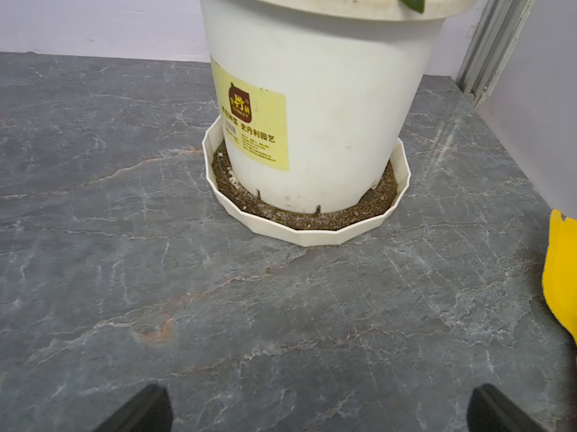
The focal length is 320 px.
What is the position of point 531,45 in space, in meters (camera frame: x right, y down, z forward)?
(0.289, -0.189, 0.355)

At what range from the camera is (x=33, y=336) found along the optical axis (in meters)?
0.18

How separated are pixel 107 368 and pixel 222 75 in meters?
0.16

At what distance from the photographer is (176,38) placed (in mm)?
373

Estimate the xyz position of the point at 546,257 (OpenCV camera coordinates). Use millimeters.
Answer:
(176, 27, 199)

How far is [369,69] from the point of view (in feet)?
0.50

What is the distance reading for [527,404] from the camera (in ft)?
0.51

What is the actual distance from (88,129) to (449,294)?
31.4 centimetres

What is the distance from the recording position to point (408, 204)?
0.25m

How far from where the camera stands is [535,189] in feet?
0.87

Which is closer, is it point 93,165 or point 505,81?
point 93,165

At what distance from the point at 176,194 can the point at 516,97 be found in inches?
16.14

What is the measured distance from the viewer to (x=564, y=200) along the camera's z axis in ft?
1.02

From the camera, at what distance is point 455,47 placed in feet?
1.27

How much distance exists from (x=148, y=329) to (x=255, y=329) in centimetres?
5.8

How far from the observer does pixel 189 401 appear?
0.16 m

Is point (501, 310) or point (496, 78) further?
point (496, 78)

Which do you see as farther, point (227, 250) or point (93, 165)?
point (93, 165)

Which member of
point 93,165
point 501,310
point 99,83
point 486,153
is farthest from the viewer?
point 99,83

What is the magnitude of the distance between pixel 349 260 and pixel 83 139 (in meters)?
0.24

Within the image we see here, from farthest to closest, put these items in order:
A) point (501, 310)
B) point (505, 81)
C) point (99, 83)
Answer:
1. point (505, 81)
2. point (99, 83)
3. point (501, 310)

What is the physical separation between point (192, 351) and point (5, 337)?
95 millimetres

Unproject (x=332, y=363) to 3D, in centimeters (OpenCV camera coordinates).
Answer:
(2.5, 7.5, 16.9)
